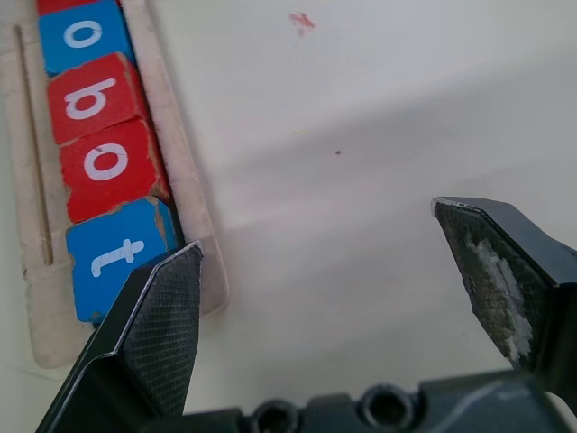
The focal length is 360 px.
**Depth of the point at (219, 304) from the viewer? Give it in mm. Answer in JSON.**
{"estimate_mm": 110}

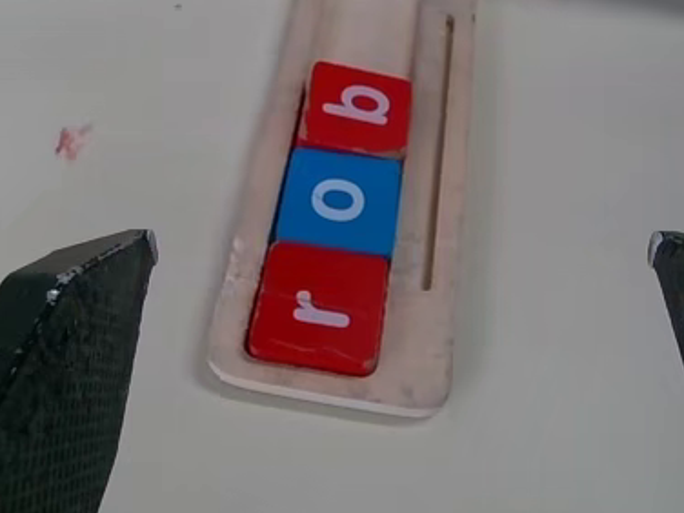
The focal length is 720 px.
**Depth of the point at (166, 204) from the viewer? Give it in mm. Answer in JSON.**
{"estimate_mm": 193}

